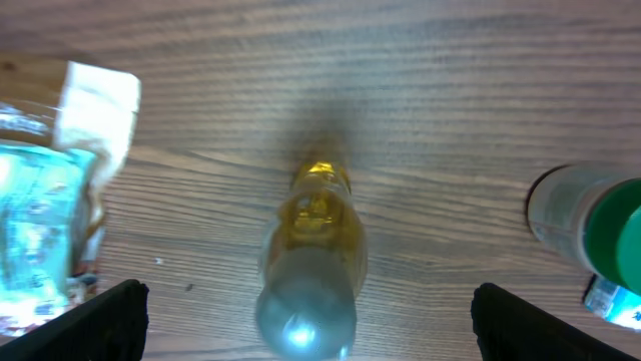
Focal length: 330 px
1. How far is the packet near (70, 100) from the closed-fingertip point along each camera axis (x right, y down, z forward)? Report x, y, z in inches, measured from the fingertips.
(-6.8, -3.5, 5.1)
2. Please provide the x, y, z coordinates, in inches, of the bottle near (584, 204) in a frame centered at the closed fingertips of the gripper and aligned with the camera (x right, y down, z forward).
(6.3, -0.8, 3.9)
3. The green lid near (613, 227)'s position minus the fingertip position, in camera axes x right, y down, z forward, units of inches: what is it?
(6.3, -0.4, 3.1)
